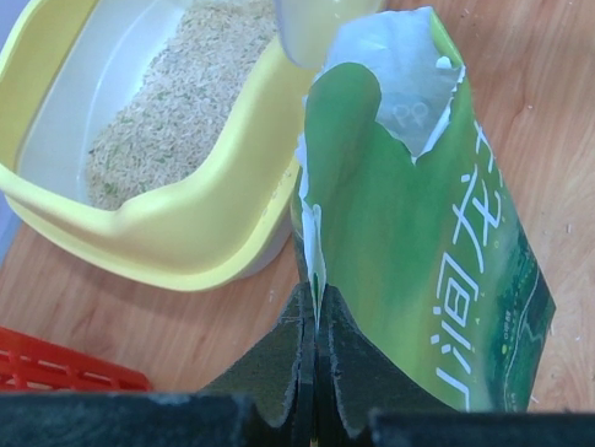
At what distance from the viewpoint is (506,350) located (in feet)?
0.806

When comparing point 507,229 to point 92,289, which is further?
point 92,289

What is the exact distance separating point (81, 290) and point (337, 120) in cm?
43.2

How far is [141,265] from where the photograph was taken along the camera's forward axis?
0.383 meters

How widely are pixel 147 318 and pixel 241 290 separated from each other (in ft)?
0.312

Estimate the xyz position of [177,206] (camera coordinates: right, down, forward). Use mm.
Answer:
(-72, -10, 325)

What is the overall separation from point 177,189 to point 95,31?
27.3 centimetres

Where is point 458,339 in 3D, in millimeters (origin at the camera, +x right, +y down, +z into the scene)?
(65, 47, 211)

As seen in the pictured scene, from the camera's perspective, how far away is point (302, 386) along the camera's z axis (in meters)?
0.084

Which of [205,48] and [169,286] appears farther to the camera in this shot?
[205,48]

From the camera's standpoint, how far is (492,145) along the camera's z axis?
1.401 feet

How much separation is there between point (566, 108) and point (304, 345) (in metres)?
0.398

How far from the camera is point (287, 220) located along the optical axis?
1.367ft

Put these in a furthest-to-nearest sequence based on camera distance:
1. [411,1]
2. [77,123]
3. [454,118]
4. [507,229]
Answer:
[77,123]
[411,1]
[507,229]
[454,118]

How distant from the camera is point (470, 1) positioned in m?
0.474

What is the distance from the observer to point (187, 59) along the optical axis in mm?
554

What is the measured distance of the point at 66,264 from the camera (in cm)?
53.9

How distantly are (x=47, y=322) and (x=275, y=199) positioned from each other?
0.967ft

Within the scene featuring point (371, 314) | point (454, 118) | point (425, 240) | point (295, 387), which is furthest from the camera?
point (454, 118)

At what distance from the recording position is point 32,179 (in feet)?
1.595

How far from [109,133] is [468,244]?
42.7 cm

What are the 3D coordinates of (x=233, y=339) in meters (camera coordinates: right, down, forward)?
(-0.054, 0.099, 0.454)

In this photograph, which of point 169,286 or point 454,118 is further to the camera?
point 169,286
